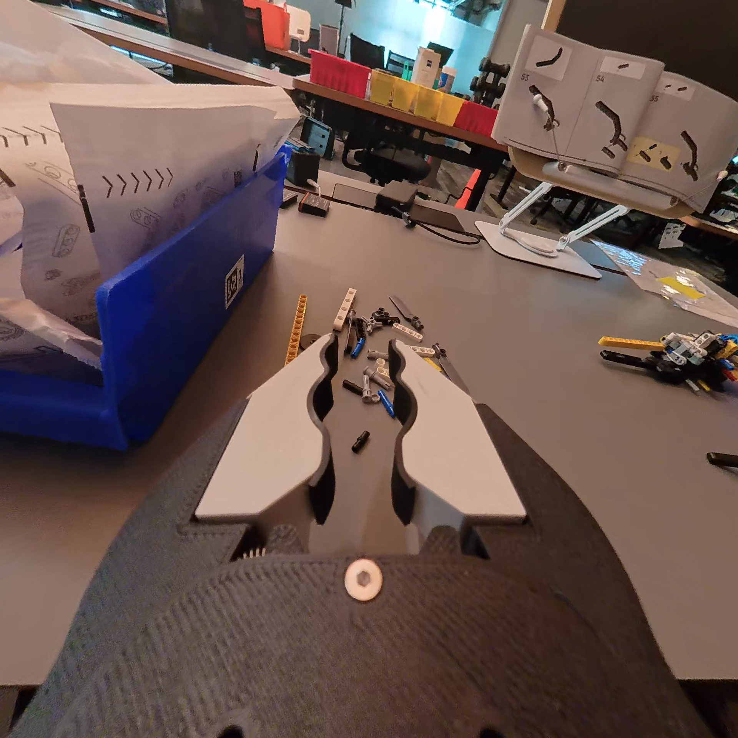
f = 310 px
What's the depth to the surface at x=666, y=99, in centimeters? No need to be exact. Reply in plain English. The distance from the camera to the surface at x=666, y=99 is 41 centimeters.
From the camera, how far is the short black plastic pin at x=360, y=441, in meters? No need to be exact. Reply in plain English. Seen from the camera, the short black plastic pin at x=360, y=441 lies at a depth of 0.20 meters.
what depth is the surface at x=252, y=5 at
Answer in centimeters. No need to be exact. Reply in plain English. From where the picture was taken, the surface at x=252, y=5 is about 262 centimeters away.
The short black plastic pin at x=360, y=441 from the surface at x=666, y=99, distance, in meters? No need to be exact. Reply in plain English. From the short black plastic pin at x=360, y=441 to the surface at x=666, y=99 it is 0.61 meters.
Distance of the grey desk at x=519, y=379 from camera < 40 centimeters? yes
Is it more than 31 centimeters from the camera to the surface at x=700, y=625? no
